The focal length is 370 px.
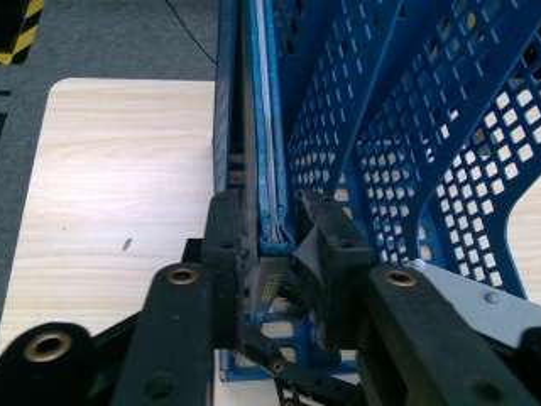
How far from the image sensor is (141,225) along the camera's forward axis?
379 mm

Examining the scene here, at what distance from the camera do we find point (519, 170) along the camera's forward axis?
321 millimetres

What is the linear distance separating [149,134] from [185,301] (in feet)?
1.290

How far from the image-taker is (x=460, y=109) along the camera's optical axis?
0.267 meters

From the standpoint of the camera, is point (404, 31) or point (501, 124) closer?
point (404, 31)

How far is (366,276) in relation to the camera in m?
0.078

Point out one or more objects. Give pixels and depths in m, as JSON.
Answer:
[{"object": "blue file rack", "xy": [404, 127], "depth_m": 0.335}]

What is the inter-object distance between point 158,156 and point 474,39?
31.3 centimetres

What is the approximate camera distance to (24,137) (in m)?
1.024

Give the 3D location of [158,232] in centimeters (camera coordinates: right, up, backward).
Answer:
(-11.9, -3.1, -37.9)

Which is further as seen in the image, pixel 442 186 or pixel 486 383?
pixel 442 186

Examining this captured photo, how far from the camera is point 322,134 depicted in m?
0.305

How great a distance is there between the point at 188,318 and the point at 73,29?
4.815 feet

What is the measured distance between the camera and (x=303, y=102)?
1.169ft

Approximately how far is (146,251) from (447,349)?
0.350 meters

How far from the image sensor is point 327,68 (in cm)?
29.0

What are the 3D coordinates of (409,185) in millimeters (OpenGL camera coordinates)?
(123, 16, -337)

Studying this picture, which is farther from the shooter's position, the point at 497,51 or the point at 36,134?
the point at 36,134
